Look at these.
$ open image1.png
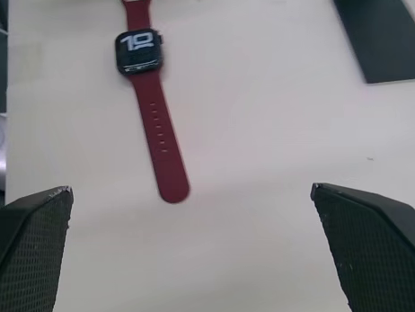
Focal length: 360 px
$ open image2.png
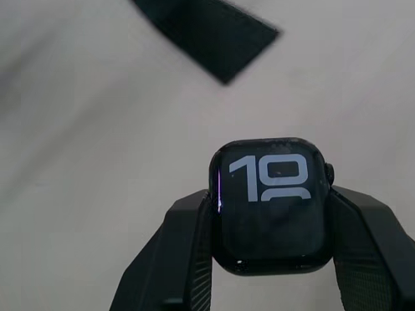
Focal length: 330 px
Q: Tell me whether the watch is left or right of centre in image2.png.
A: Right
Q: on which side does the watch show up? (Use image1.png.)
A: Left
